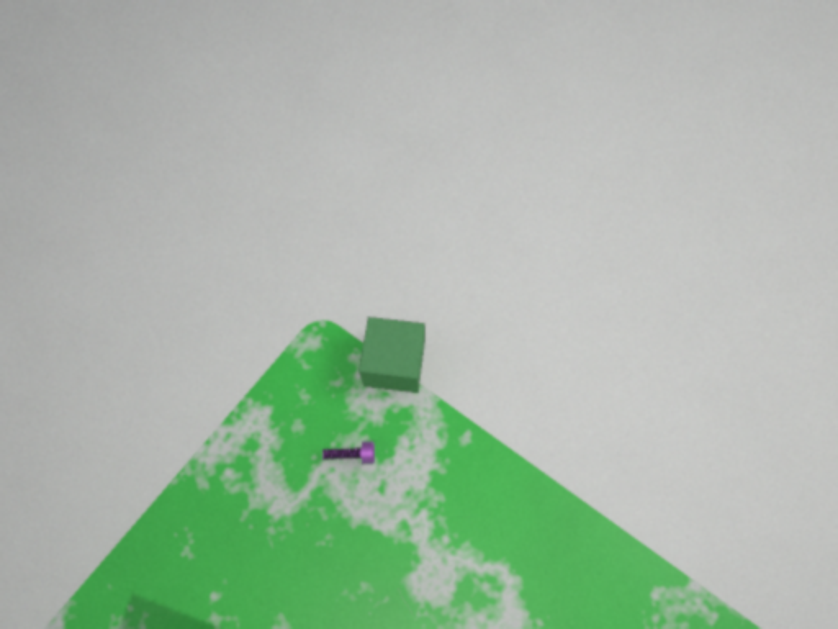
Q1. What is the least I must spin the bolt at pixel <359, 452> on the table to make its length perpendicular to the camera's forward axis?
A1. Approximately 2°

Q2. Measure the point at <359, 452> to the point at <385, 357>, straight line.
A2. Approximately 5 cm

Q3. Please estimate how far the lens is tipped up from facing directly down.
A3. Approximately 22°

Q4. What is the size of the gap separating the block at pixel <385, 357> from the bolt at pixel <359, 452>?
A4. Approximately 3 cm

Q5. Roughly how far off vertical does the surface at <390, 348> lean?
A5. Approximately 90°

